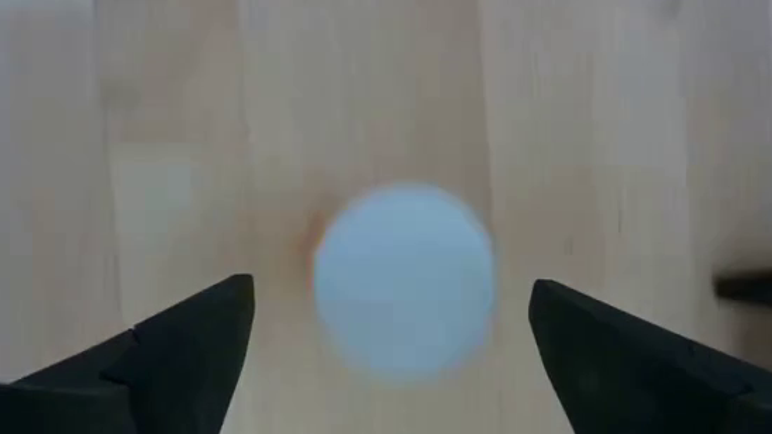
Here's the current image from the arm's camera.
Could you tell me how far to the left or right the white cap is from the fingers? 0.2 centimeters to the right
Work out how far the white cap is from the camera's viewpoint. approximately 10.7 centimeters
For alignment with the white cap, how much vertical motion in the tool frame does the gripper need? 0.6 centimeters up
